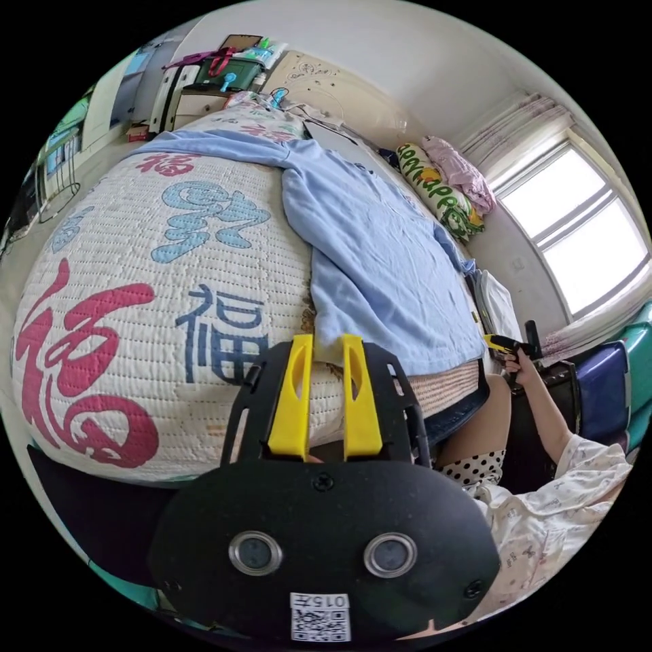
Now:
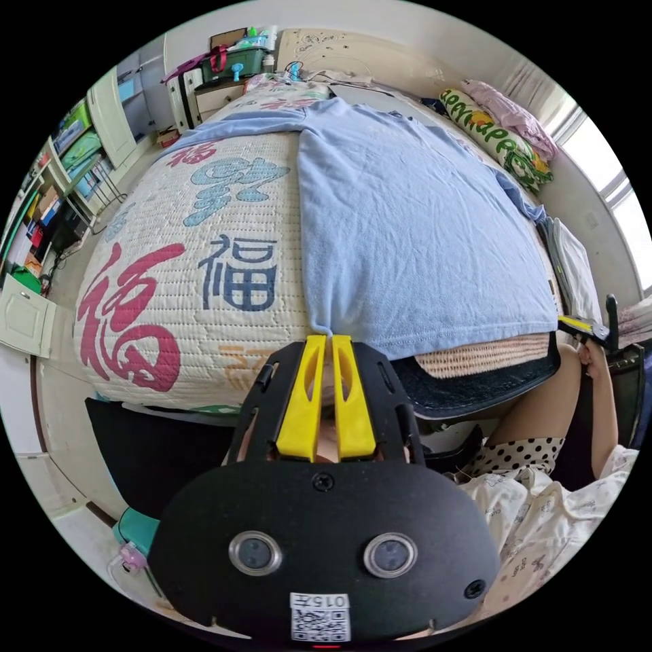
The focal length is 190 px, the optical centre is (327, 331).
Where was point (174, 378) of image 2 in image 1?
[149, 458]
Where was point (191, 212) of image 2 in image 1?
[160, 243]
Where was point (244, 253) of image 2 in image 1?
[231, 314]
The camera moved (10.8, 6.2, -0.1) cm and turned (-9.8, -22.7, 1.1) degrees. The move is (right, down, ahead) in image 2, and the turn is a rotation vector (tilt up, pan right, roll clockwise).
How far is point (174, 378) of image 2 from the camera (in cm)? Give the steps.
Same point in image 1: (149, 458)
Lens distortion: too large to triangulate
Depth ≈ 26.7 cm
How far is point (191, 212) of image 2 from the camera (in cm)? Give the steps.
Same point in image 1: (160, 243)
Lens distortion: too large to triangulate
Depth ≈ 30.0 cm
